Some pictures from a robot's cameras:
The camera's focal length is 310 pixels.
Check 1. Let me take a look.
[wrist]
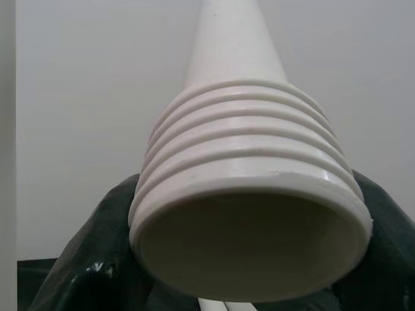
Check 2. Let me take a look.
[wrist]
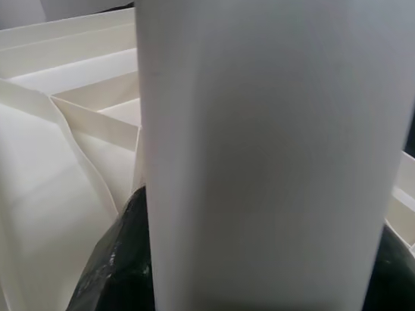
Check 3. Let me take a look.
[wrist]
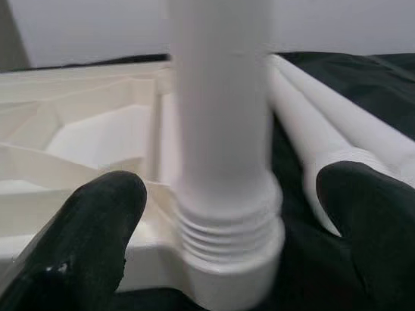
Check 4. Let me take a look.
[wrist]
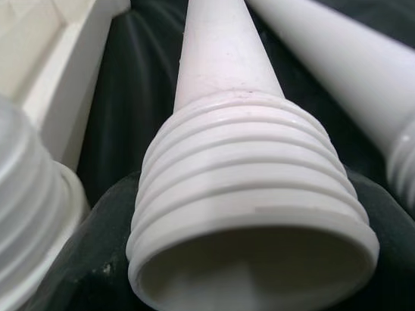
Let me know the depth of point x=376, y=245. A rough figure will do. 56 mm
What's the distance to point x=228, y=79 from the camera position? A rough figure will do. 82 mm
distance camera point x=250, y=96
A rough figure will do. 62 mm
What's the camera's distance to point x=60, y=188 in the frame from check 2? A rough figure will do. 201 mm
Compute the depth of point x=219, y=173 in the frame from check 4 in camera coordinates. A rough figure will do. 53 mm
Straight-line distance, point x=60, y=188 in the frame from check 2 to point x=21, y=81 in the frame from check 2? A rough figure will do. 159 mm
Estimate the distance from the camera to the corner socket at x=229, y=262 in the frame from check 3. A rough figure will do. 123 mm
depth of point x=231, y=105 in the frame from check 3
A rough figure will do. 95 mm
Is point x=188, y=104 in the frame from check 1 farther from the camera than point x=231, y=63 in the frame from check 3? no
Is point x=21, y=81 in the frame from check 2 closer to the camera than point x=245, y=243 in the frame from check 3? no
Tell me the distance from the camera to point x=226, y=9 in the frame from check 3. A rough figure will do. 82 mm
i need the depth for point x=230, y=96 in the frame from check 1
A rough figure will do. 62 mm
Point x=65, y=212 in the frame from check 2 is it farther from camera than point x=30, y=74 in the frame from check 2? no
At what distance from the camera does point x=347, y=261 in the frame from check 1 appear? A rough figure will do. 64 mm
